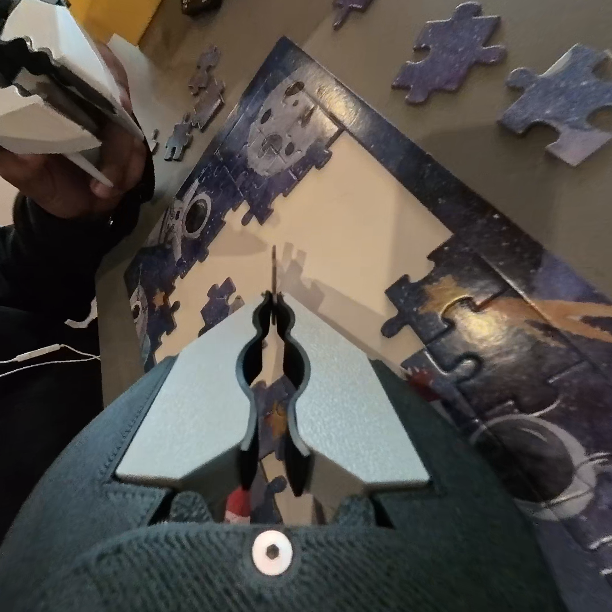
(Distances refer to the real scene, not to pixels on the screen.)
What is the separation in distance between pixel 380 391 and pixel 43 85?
22.4 cm

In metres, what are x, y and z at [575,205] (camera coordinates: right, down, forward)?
(0.079, -0.029, 0.109)

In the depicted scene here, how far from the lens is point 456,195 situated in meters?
0.130

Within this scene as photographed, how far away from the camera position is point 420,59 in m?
0.154

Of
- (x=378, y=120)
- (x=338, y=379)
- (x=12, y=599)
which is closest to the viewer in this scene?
(x=12, y=599)

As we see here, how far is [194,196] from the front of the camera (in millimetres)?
240

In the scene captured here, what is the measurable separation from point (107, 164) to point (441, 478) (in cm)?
24.9

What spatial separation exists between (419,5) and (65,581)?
8.76 inches

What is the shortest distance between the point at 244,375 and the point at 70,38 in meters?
0.155

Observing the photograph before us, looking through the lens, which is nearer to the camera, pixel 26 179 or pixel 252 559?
pixel 252 559

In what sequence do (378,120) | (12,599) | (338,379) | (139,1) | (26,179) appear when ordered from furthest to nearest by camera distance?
(139,1)
(26,179)
(378,120)
(338,379)
(12,599)

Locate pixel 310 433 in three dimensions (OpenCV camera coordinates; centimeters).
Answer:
(0.1, 2.9, 7.2)

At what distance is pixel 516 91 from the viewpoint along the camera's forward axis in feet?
0.415

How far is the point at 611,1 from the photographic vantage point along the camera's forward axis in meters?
0.117

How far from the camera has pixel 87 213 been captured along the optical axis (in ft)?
0.822

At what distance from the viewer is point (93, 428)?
0.068 meters

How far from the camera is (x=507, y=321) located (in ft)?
0.366

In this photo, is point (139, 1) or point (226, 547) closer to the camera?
point (226, 547)

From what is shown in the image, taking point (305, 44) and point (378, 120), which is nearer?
point (378, 120)

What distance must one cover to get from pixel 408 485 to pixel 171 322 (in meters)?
0.198

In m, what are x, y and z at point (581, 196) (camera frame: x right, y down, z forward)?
(0.081, -0.032, 0.109)

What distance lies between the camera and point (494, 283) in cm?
11.6
